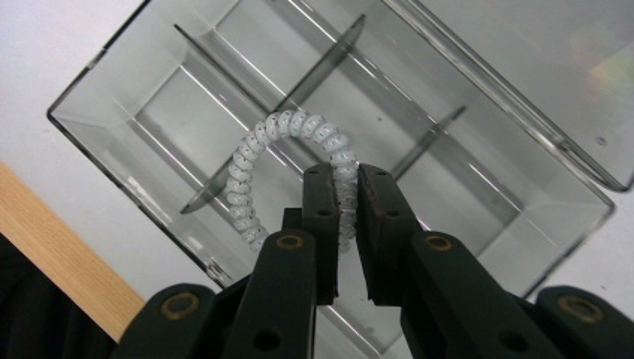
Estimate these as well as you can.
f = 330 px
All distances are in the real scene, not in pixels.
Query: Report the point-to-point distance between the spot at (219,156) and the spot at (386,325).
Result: About 12.0 cm.
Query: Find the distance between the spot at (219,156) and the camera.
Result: About 16.6 cm.
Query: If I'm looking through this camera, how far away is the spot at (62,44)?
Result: About 17.0 cm.
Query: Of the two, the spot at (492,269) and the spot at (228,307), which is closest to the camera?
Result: The spot at (228,307).
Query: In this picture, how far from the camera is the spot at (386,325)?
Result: About 16.3 cm.
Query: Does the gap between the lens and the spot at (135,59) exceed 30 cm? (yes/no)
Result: No.
